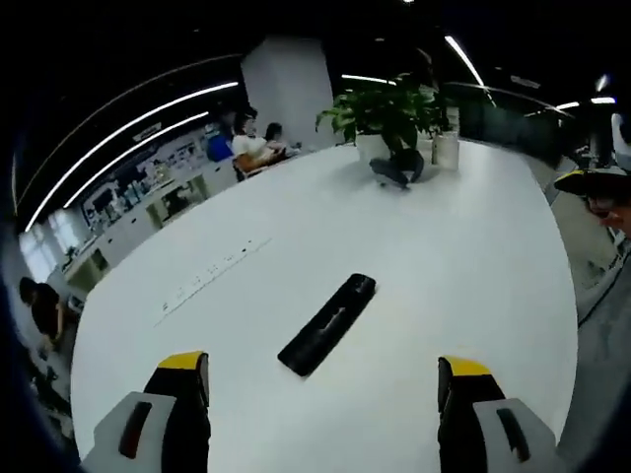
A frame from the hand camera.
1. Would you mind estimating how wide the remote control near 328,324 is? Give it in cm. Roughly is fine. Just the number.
4
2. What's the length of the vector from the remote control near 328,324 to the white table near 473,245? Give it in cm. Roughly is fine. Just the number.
27
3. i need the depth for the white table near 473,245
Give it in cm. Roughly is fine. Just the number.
29
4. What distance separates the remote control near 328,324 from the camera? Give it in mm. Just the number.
225
